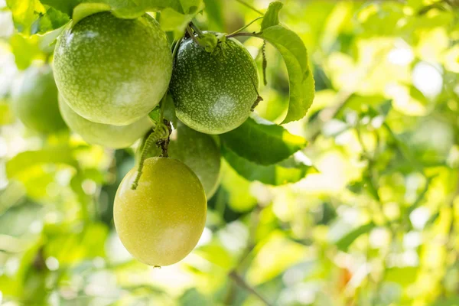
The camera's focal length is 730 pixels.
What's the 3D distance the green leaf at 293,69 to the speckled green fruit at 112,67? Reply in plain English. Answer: ~4.2 inches
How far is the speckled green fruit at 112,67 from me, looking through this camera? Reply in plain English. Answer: It's about 16.3 inches away.
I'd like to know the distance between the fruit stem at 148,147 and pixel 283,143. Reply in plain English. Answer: About 5.2 inches apart.
